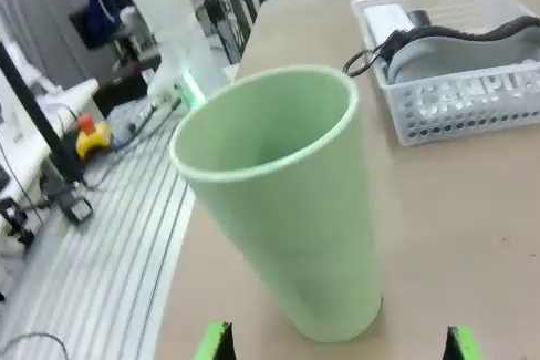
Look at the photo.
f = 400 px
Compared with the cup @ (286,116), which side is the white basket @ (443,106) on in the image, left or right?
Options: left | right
right

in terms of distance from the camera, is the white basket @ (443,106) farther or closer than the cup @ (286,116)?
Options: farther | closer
farther

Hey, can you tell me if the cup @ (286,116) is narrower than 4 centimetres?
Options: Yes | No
No

